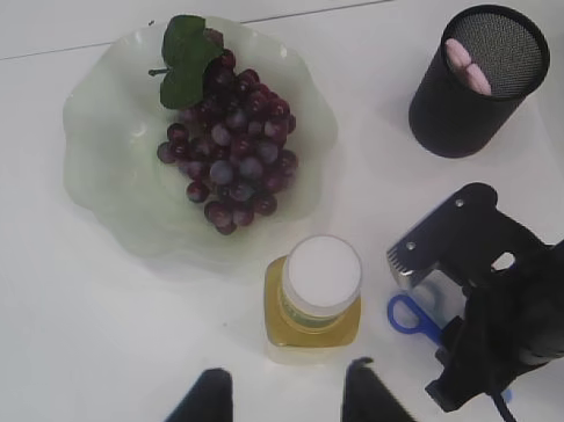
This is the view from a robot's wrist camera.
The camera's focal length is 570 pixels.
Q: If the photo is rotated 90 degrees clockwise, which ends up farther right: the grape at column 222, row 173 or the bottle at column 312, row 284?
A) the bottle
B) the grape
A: B
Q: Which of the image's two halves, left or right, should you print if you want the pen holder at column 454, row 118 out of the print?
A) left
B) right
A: A
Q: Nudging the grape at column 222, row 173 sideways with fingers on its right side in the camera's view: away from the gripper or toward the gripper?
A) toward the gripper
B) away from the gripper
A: B
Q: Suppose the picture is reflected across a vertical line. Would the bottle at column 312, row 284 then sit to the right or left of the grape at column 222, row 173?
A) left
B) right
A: A
